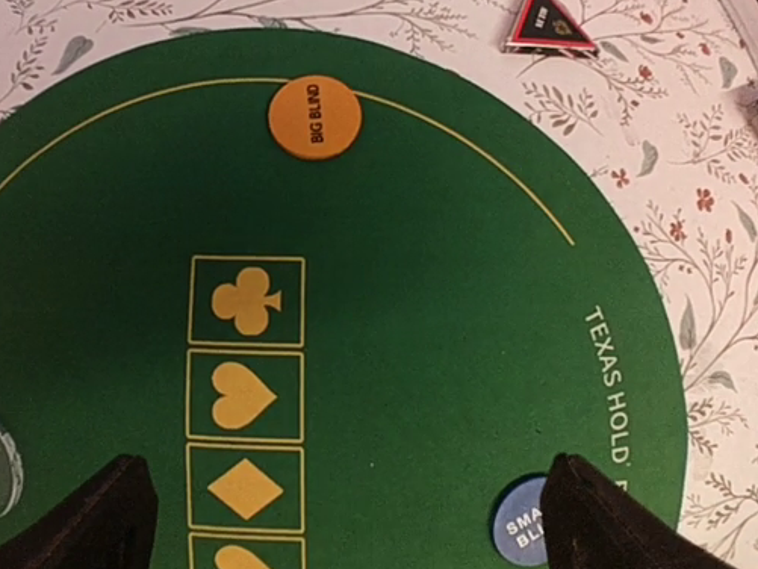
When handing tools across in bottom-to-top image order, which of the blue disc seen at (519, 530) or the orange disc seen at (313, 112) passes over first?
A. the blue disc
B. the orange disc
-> A
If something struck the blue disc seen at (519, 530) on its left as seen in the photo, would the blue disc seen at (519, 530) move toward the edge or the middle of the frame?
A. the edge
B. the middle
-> A
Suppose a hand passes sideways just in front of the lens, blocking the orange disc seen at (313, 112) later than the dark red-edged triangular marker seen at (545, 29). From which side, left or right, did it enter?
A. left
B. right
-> B
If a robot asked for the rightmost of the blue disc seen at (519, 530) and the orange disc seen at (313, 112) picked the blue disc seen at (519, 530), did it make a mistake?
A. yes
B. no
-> B
